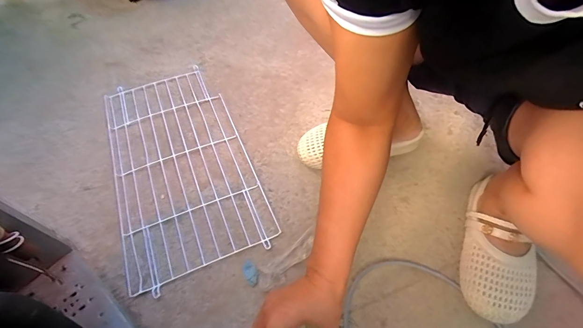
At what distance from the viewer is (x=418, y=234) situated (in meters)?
0.532

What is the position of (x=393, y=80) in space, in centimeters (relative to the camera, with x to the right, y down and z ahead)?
(10.2, -8.3, 30.4)

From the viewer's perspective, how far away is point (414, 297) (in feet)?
1.554

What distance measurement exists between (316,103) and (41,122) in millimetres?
615

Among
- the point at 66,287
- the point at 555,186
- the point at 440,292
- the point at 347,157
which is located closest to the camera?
the point at 555,186

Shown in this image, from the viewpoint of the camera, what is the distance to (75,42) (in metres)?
0.841

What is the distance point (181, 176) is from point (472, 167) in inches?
22.63

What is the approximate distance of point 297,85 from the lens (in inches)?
29.80

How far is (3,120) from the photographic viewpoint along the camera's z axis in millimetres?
687

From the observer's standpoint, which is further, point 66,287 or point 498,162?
point 498,162

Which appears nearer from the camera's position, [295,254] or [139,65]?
[295,254]

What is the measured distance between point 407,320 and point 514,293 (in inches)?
6.13

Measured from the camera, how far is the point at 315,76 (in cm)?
77.5

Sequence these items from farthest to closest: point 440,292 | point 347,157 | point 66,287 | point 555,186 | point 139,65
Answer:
point 139,65
point 440,292
point 66,287
point 347,157
point 555,186

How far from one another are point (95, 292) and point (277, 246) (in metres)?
0.275

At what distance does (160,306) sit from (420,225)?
0.454m

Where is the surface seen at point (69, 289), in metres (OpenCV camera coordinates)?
(-0.313, 0.177, 0.428)

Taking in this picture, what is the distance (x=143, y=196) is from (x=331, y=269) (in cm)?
40.9

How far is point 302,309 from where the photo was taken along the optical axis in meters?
0.335

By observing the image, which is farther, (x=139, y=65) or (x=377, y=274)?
(x=139, y=65)

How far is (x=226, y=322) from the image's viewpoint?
0.465 meters

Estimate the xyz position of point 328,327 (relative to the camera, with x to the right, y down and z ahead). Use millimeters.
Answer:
(40, 176, 328)

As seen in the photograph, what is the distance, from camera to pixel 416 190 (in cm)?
58.4
